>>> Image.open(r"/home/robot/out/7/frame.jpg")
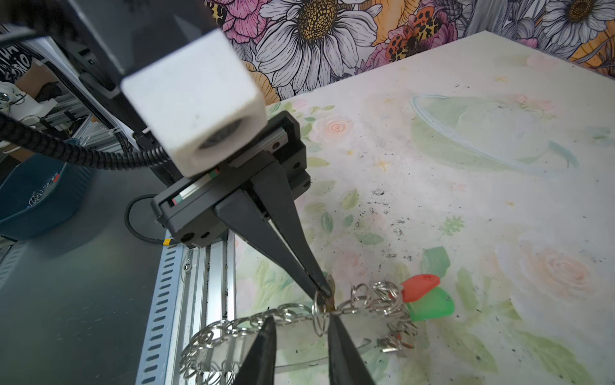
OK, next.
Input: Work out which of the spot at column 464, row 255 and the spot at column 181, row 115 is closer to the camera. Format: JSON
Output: {"result": "spot at column 181, row 115"}
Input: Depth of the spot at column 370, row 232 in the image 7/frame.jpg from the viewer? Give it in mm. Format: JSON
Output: {"result_mm": 310}
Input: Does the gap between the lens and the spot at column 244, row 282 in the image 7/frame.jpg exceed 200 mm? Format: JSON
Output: {"result": true}
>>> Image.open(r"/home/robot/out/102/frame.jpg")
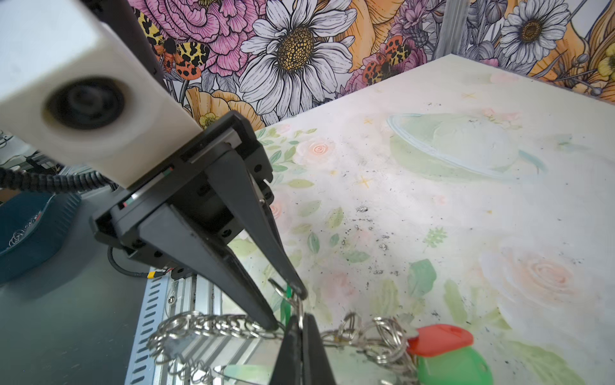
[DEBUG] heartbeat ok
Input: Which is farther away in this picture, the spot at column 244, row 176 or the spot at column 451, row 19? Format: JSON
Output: {"result": "spot at column 451, row 19"}
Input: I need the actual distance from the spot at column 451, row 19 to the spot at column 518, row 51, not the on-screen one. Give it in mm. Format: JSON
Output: {"result_mm": 195}
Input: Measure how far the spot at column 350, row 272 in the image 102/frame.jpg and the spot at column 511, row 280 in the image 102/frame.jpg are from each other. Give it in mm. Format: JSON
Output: {"result_mm": 178}
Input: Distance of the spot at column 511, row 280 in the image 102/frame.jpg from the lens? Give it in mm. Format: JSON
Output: {"result_mm": 244}
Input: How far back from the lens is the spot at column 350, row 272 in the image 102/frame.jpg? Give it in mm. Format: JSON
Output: {"result_mm": 290}
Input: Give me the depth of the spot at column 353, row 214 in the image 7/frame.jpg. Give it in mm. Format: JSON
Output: {"result_mm": 332}
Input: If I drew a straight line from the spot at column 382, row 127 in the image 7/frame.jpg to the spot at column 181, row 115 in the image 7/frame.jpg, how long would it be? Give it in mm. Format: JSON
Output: {"result_mm": 443}
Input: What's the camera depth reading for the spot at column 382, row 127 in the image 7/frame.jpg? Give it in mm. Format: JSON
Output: {"result_mm": 434}
